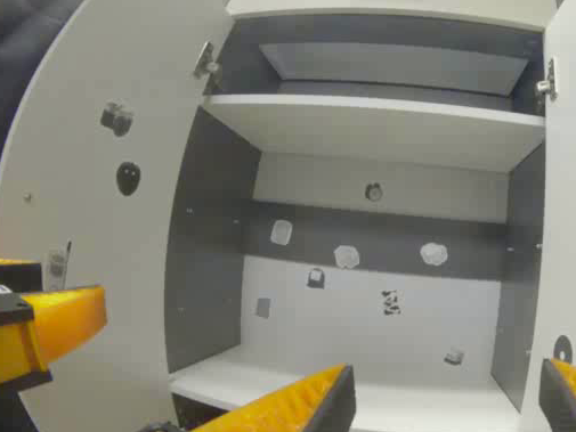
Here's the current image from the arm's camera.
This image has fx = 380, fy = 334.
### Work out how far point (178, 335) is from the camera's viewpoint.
54.3 centimeters

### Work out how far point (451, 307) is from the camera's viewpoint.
62.6 centimeters

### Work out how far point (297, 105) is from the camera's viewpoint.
48.0 centimeters

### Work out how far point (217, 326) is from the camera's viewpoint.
65.5 centimeters

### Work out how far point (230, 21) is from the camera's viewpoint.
52.4 centimeters

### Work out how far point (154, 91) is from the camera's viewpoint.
43.3 centimeters

